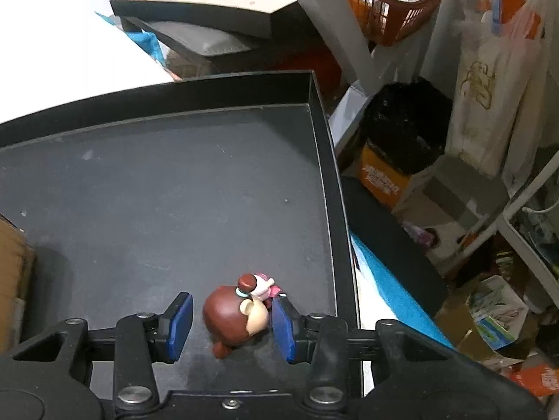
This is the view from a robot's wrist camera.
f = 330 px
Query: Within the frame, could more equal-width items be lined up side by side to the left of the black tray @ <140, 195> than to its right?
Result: No.
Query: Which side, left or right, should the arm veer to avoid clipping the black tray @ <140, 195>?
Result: Right.
